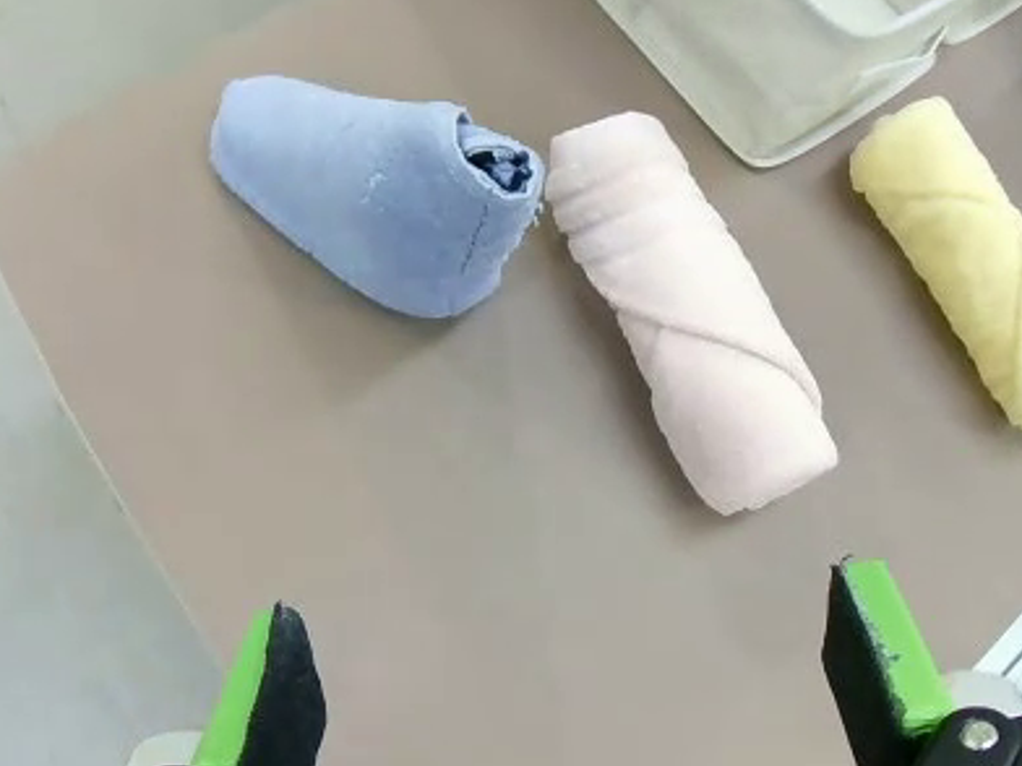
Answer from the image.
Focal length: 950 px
Q1. How wide is the pink towel at (736,394) from the gripper's point of view in inches? Roughly is fine.
A1. Around 3in.

Q2. What's the spatial distance between the blue towel at (410,199) and the pink towel at (736,394) in inches? Roughly is fine.
A2. Around 8in.

Q3. Tell me the actual length of the pink towel at (736,394). (Unit: inches) Roughly is fine.
A3. Around 8in.

